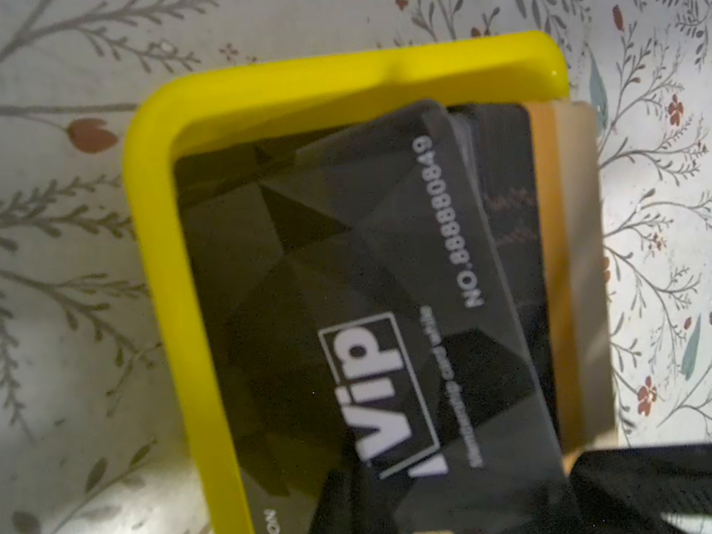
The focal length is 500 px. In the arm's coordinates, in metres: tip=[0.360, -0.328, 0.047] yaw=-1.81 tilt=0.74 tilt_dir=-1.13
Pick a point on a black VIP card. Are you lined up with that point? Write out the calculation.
Black VIP card: at (405, 307)
Spot straight below the gripper: (268, 438)
Error right in the image ~ 0.003 m
Error up in the image ~ 0.037 m
Image right, in the arm's axes = (cos(yaw), sin(yaw)) = (cos(-1.81), sin(-1.81)) = (-0.237, -0.972)
Image up, in the arm's axes = (-sin(yaw), cos(yaw)) = (0.972, -0.237)
Move = error right * image right + error up * image up = 0.003 * (-0.237, -0.972) + 0.037 * (0.972, -0.237) = (0.035, -0.012) m
New position = tip + move = (0.360, -0.328) + (0.035, -0.012) = (0.395, -0.340) m
Length of the move = sqrt(0.035**2 + (-0.012)**2) = 0.037 m
Lined up (within 0.02 m)? 0.037 >= 0.02, so no
